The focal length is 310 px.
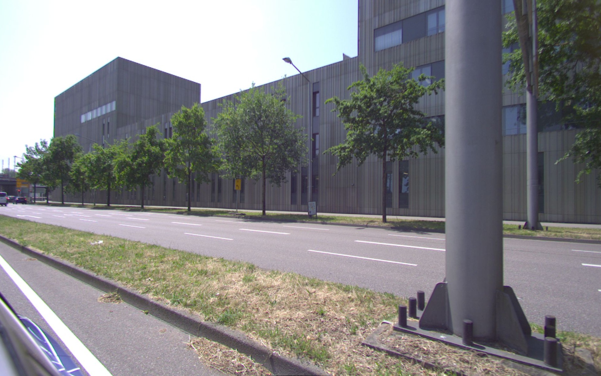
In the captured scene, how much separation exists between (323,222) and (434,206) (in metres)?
9.29

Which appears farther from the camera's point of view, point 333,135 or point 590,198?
point 333,135

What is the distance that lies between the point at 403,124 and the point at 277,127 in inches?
470

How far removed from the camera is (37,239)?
29.8 ft

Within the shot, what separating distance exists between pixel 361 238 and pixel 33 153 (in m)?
72.5

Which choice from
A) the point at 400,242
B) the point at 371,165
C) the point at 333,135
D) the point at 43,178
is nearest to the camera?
the point at 400,242

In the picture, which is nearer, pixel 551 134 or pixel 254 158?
pixel 551 134

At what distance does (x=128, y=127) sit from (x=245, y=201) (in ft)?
109

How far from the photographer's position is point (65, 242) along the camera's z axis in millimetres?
8352

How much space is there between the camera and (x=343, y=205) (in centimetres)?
2756

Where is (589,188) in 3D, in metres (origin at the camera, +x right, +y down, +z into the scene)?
(16.63, 0.10, 17.67)

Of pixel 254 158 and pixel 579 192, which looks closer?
pixel 579 192

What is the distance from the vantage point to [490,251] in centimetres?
886

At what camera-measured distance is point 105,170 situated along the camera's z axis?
42657 millimetres

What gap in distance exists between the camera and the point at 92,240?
329 inches

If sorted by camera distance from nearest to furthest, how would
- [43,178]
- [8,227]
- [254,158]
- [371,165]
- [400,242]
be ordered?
[400,242]
[8,227]
[254,158]
[371,165]
[43,178]

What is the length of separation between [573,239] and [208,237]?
13704mm

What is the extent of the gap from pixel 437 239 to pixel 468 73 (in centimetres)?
1051

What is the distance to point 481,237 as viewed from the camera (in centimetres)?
1281

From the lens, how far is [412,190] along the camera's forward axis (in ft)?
78.2

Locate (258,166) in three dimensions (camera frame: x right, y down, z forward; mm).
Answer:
(-2944, -1539, 24345)

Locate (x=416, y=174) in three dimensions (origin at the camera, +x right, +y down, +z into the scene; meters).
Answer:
(9.16, -0.92, 23.70)

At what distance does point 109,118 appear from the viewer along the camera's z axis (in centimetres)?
6043
